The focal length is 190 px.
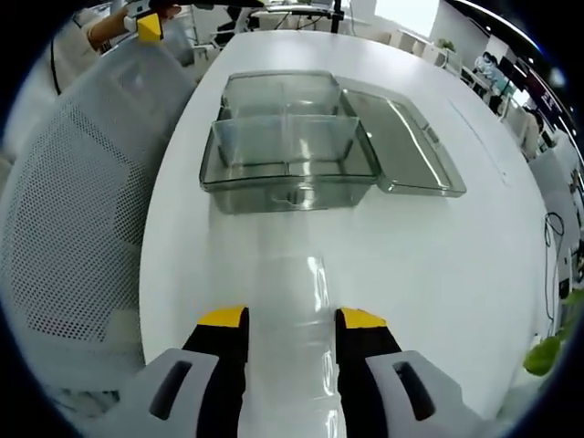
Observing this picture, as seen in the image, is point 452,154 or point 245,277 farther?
point 452,154

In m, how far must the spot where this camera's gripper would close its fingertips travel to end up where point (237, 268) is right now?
0.05

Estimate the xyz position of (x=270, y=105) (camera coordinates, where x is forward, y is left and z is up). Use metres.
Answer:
(0.205, 0.027, 0.145)

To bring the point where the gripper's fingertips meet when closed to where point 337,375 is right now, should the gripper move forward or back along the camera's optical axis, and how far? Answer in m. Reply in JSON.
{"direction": "back", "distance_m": 0.023}

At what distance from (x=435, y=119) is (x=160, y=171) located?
0.42 meters

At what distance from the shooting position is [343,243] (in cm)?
14.2

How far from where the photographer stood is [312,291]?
0.416 ft

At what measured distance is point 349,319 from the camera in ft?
0.29

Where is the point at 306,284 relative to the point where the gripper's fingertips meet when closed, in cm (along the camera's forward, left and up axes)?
(0.3, -0.5, 2.0)

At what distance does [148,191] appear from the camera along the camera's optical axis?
6.99 inches

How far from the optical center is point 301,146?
15.2cm

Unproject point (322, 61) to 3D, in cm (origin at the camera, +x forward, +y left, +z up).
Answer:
(28.5, -6.0, 32.7)

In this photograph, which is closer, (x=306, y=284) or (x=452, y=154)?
(x=306, y=284)

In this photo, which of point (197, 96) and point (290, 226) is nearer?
point (290, 226)

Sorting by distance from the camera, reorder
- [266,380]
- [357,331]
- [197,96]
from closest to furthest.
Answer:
[357,331]
[266,380]
[197,96]

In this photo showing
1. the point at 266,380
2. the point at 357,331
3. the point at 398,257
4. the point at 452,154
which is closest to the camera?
the point at 357,331

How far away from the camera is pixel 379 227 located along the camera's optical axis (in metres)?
0.15

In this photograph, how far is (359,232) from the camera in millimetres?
145

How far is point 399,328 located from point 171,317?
6.86 inches

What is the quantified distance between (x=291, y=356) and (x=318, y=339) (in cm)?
2.2

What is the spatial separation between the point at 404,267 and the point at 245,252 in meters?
0.12

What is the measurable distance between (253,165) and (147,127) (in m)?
0.17

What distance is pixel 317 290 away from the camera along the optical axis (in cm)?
12.7

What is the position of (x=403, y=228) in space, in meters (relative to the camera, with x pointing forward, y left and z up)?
(0.148, -0.096, -0.005)

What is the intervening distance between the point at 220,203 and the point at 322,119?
3.76 inches

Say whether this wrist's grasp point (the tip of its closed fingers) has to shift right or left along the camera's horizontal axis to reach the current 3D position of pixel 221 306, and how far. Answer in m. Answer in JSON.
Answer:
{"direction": "left", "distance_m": 0.054}

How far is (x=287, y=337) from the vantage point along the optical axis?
0.11 meters
